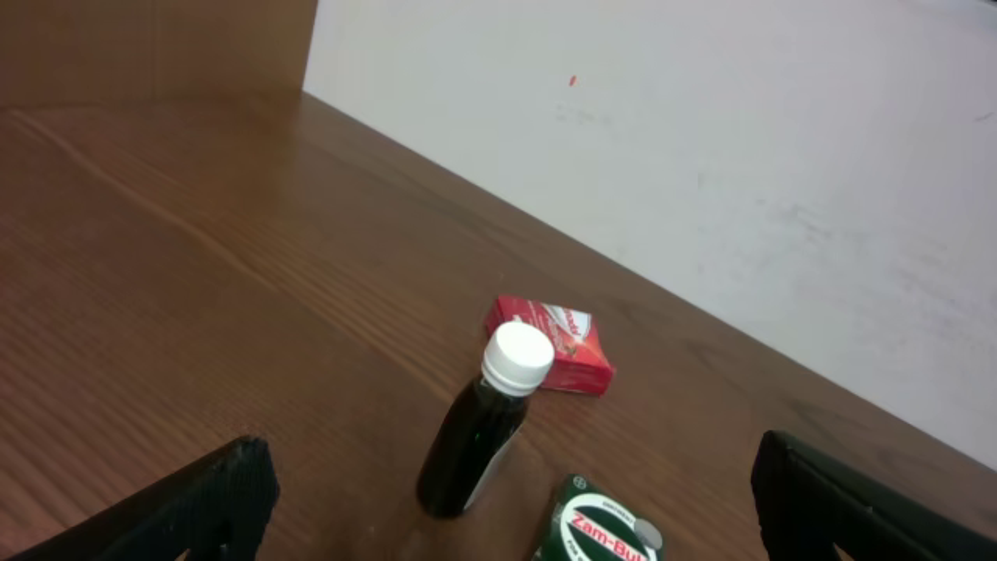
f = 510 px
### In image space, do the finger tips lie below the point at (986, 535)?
No

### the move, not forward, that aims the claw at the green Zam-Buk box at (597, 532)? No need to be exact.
Right 2 inches, then down 6 inches

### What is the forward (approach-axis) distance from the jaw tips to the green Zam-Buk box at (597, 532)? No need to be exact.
Approx. 4 inches

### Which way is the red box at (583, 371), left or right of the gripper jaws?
Right

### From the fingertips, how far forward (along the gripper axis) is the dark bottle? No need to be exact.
Approx. 4 inches

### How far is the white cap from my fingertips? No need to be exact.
Approx. 5 inches

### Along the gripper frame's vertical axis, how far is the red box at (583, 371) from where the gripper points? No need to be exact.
Down 6 inches

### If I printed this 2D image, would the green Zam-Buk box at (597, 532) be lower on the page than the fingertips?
Yes

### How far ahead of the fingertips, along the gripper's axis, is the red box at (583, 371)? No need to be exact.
Approx. 9 inches

